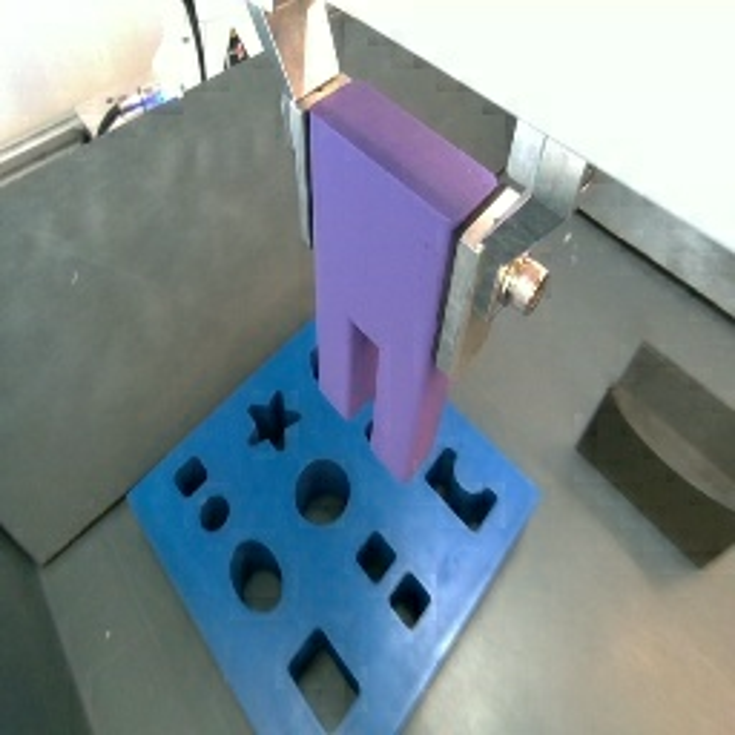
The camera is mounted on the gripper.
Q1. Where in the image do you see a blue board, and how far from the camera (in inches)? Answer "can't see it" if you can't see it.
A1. x=334, y=546, 13 in

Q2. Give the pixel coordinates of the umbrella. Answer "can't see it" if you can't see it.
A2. can't see it

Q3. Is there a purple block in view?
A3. yep

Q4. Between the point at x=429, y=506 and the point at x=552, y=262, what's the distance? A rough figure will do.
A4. 13 in

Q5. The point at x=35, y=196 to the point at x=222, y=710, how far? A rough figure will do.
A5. 13 in

